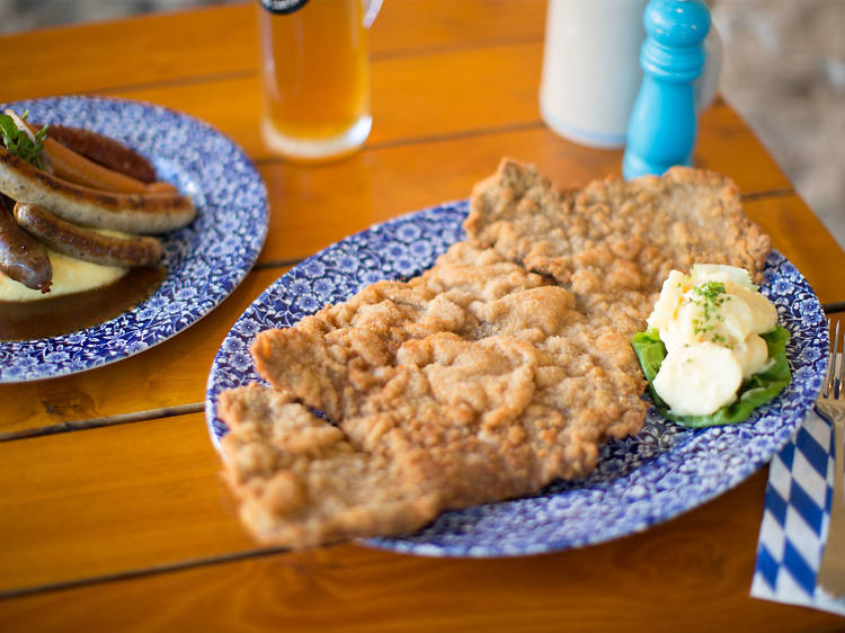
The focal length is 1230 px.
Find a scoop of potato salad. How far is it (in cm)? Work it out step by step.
Position in the image: (709, 337)
Endpoints: (690, 415), (727, 266)
Size in pixels = sqrt((727 - 690)^2 + (415 - 266)^2) = 154 px
Actual size ≈ 8.3 cm
Depth = focal length * actual size / size in pixels = 1230 * 8.3 / 154 = 66.3 cm
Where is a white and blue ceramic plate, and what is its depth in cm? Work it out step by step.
Position in the image: (621, 467)
Endpoints: (233, 328), (765, 463)
Size in pixels = sqrt((765 - 233)^2 + (463 - 328)^2) = 549 px
Actual size ≈ 29.0 cm
Depth = focal length * actual size / size in pixels = 1230 * 29.0 / 549 = 65.0 cm
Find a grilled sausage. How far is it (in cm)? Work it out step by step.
Position in the image: (87, 168)
Endpoints: (6, 112), (175, 190)
Size in pixels = sqrt((175 - 6)^2 + (190 - 112)^2) = 186 px
Actual size ≈ 11.9 cm
Depth = focal length * actual size / size in pixels = 1230 * 11.9 / 186 = 78.7 cm
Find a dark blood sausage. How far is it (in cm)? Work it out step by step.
Position in the image: (87, 240)
Endpoints: (15, 219), (157, 260)
Size in pixels = sqrt((157 - 15)^2 + (260 - 219)^2) = 148 px
Actual size ≈ 9.1 cm
Depth = focal length * actual size / size in pixels = 1230 * 9.1 / 148 = 75.6 cm
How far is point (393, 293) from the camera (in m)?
0.72
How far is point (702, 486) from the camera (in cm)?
61.7
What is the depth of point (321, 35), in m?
0.84
